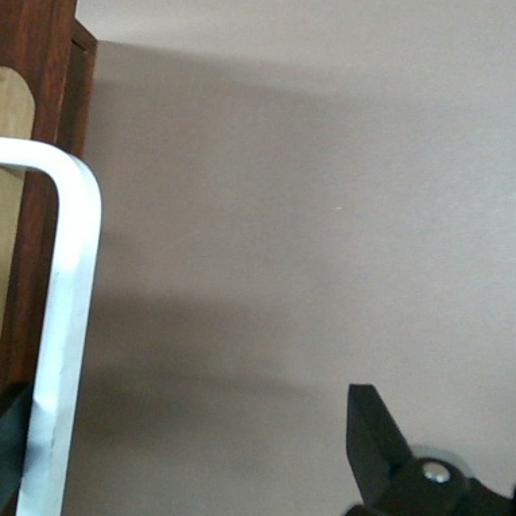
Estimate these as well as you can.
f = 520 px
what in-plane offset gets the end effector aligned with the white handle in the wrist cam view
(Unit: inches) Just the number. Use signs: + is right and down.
[-1.1, -2.3]

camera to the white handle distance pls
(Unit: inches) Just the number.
5.5

